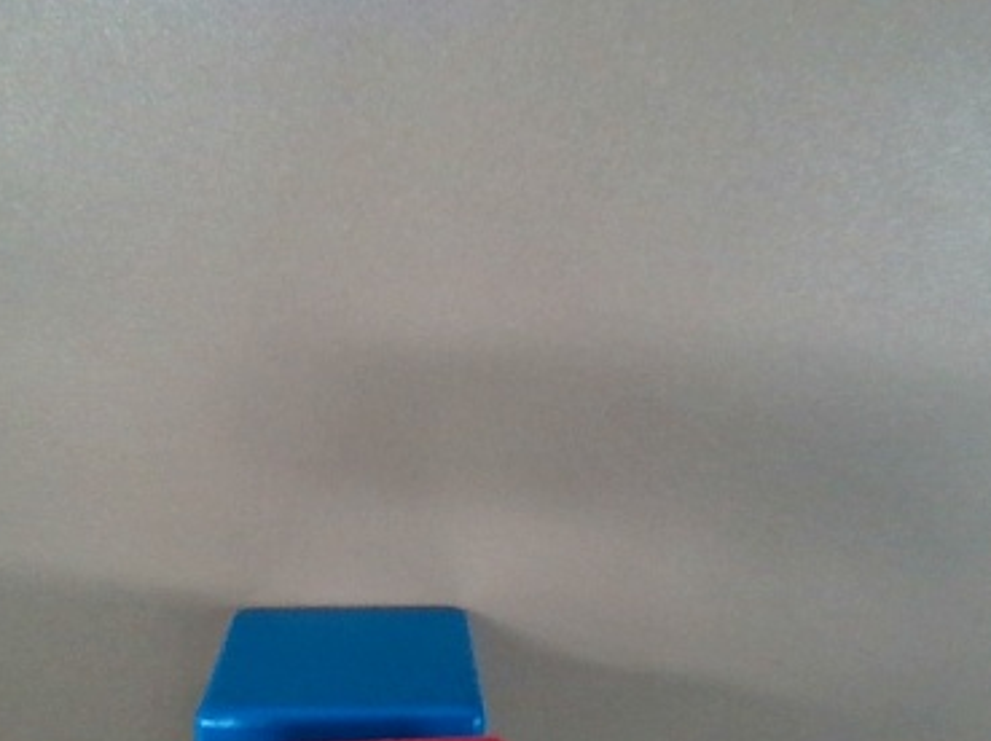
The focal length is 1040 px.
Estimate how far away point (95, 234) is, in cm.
19.8
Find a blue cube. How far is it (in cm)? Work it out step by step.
Pixel: (342, 672)
Edge pixels: (210, 681), (475, 667)
Span in pixels = √((475 − 210)² + (681 − 667)²) = 265 px
Actual span ≈ 4.8 cm
Distance from the camera = focal length × actual span ÷ span in pixels = 1040 × 4.8 ÷ 265 = 18.8 cm
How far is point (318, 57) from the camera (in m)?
0.192
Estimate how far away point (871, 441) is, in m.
0.215
